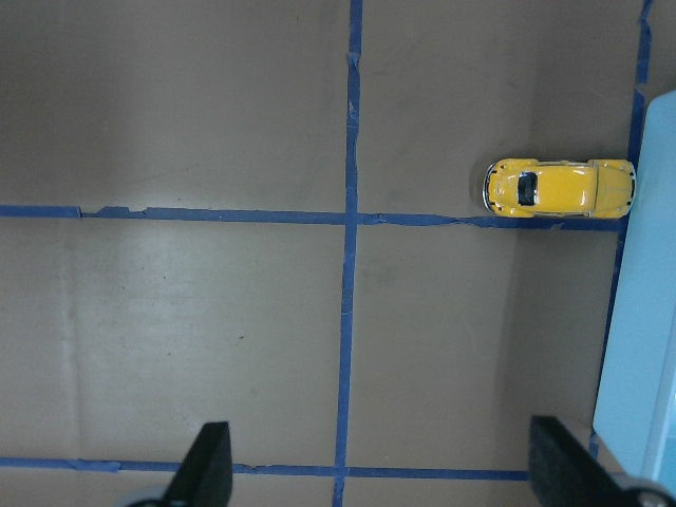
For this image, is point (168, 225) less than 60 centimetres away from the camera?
yes

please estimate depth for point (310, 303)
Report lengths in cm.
43.5 centimetres

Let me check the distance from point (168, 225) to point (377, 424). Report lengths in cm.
26.1 centimetres

